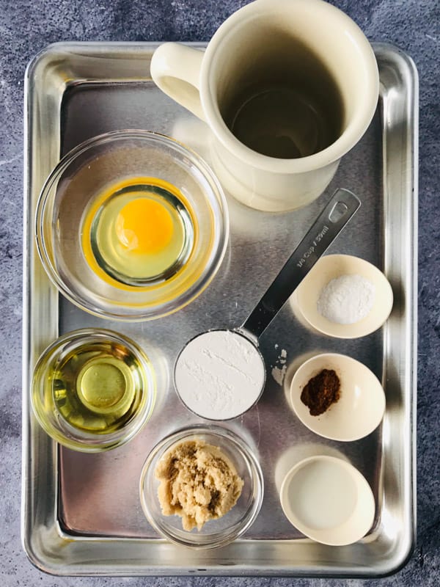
Q1. Let me know whether the small bowl of milk near <328, 500> exceeds 6 inches in width.
A1. no

Q2. Before I do anything, I need to know how wide the stainless steel baking tray near <260, 245> is. No need to be exact.
A2. roughly 9 inches

Q3. Would you say the raw egg near <138, 232> is wider than 1 inch?
A3. yes

Q4. What is the length of the stainless steel measuring spoon near <235, 352> at its widest or tallest, whichever is longer? No need to be exact.
A4. roughly 6 inches

Q5. Tell me if the small white ceramic bowl near <335, 271> is wider than 1 inch.
A5. yes

Q6. Judging from the image, how far is the raw egg near <138, 232> from the stainless steel baking tray near <260, 245>? No need to be exact.
A6. roughly 3 inches

